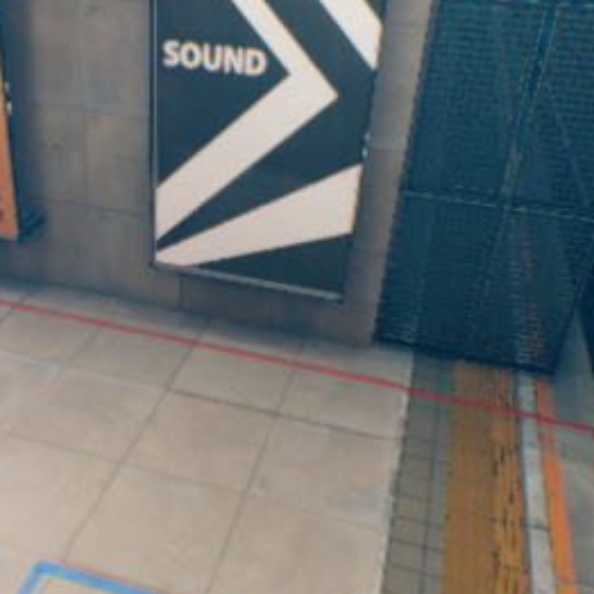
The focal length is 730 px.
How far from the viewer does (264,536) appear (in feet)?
25.0

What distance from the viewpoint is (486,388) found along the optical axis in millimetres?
10416

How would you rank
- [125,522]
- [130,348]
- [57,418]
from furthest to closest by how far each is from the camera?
[130,348]
[57,418]
[125,522]

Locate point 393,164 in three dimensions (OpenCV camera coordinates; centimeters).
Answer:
(118, -170, 959)

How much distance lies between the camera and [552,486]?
8886mm

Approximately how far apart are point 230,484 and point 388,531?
180 centimetres

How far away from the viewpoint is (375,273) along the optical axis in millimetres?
10379

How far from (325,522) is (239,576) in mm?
1199

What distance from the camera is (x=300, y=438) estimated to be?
9.03 metres

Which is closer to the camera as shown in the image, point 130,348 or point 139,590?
point 139,590

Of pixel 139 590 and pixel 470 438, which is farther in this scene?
pixel 470 438

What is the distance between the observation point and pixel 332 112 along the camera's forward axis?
8541 mm

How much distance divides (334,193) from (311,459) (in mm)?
3222

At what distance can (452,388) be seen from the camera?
33.9ft

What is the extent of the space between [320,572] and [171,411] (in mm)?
2924

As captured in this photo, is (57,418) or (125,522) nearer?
(125,522)

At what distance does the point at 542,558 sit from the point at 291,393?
354 cm

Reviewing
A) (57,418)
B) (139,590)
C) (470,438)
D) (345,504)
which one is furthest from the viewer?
(470,438)

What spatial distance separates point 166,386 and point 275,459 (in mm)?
1920

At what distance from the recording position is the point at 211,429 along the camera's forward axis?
899 centimetres

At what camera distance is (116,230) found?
10.9m

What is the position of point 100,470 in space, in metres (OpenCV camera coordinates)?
(-2.29, 2.01, 8.14)

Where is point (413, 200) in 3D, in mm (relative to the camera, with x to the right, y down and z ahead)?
(1492, -1277, 9949)
